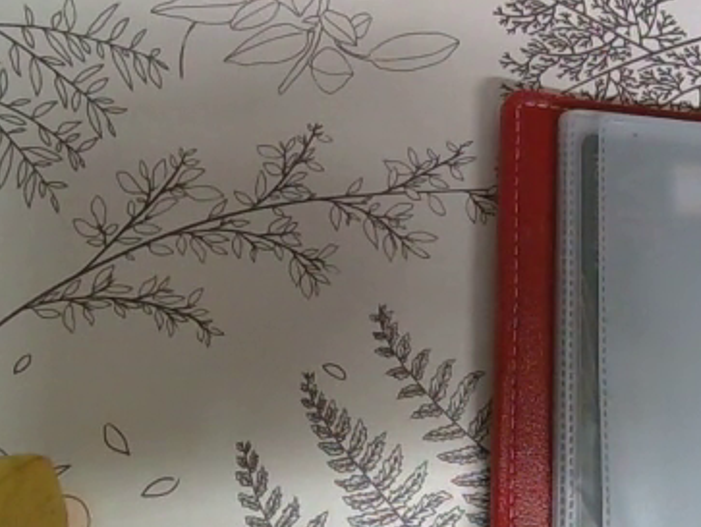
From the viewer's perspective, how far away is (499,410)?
156 millimetres

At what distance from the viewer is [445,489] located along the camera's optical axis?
0.515 ft

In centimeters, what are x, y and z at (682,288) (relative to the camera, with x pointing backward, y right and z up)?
(-15.7, 7.2, -0.6)

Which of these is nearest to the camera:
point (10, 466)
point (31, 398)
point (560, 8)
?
point (10, 466)

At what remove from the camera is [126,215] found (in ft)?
0.49

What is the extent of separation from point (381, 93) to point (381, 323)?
0.05 metres

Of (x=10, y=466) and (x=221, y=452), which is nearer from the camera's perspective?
(x=10, y=466)

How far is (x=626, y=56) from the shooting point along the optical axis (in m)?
0.17

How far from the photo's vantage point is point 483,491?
15.8cm

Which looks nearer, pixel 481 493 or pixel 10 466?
pixel 10 466

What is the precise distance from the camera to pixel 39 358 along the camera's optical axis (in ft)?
0.48

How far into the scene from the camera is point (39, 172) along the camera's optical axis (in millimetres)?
149

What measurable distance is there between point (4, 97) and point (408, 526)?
0.12m

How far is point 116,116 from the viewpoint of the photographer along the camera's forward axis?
15.2 cm

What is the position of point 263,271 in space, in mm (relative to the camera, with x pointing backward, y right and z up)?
(-154, -17, -1)

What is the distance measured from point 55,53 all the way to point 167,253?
0.149 feet

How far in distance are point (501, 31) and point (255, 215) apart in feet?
0.23
